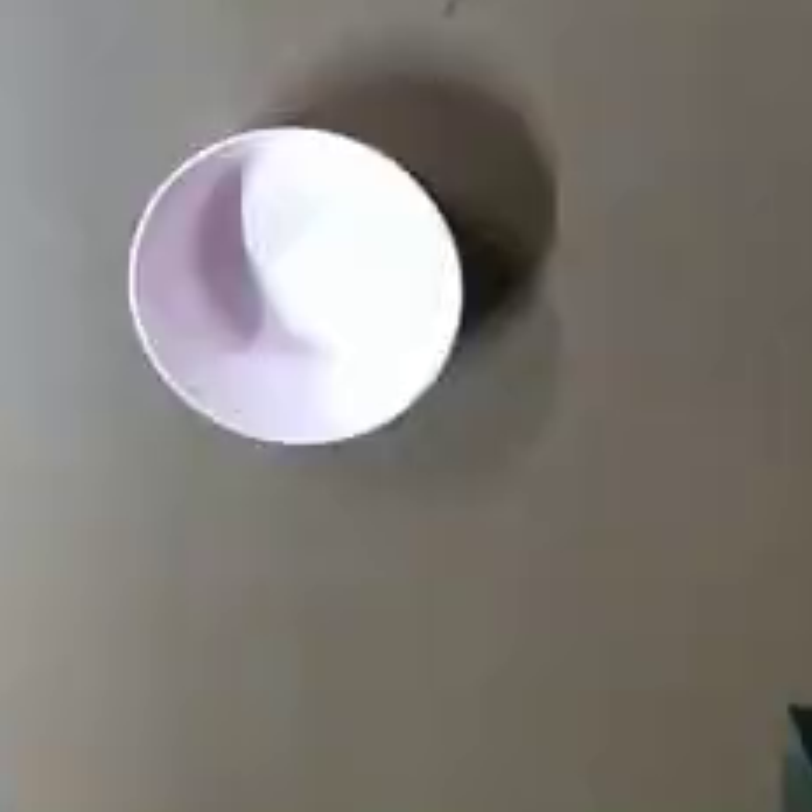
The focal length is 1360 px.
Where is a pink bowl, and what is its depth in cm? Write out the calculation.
Position in the image: (299, 281)
Edge pixels: (127, 285), (463, 285)
Size in the image = 463 - 127 = 336 px
Actual size ≈ 12.2 cm
Distance from the camera = focal length · actual size / size in the image = 1360 · 12.2 / 336 = 49.4 cm
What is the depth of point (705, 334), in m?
0.53
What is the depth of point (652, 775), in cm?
59.0
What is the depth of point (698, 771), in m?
0.59
